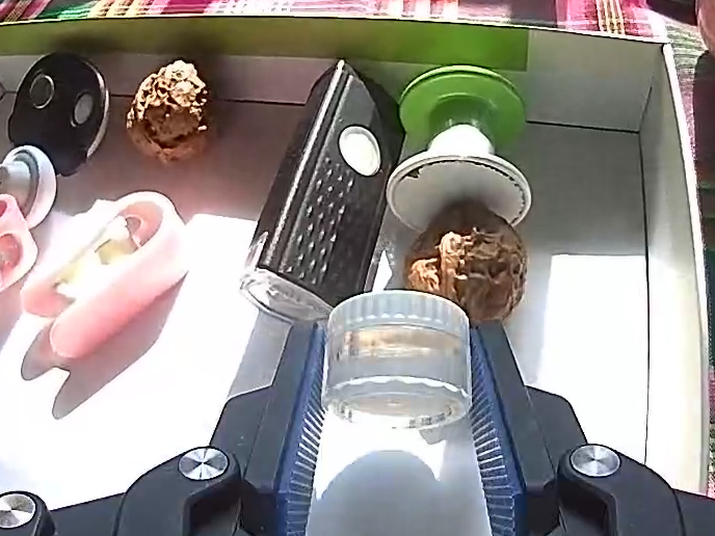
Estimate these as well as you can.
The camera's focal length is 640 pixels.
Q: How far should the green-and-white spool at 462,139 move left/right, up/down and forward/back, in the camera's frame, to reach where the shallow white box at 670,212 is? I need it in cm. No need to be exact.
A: 5 right, 2 down and 1 back
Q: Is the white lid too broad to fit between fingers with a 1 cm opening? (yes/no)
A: yes
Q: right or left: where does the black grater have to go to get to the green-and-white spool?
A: right
